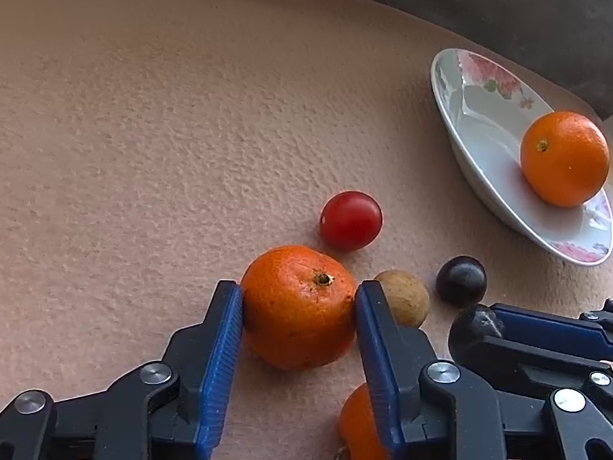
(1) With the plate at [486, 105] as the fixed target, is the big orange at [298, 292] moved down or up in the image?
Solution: up
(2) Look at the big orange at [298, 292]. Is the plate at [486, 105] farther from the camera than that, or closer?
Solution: farther
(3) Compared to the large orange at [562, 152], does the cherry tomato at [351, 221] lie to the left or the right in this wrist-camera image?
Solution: left
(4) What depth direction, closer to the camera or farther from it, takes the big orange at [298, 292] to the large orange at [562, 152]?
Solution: farther
